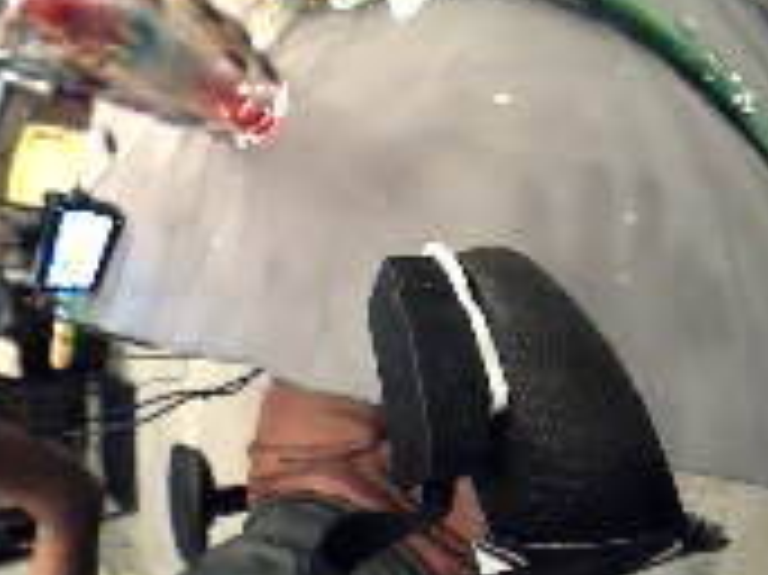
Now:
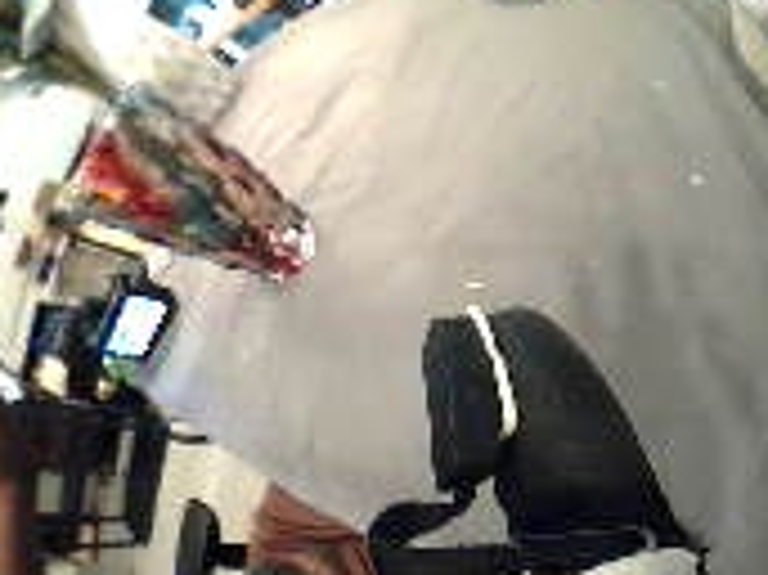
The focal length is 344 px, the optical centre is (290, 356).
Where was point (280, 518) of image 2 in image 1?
[279, 445]
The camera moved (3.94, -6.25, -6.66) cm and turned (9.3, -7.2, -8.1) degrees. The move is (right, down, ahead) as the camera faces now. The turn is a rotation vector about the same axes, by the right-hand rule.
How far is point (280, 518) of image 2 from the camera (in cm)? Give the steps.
In image 1: (279, 445)
Lens distortion: too large to triangulate
Depth by eye ~ 61.2 cm
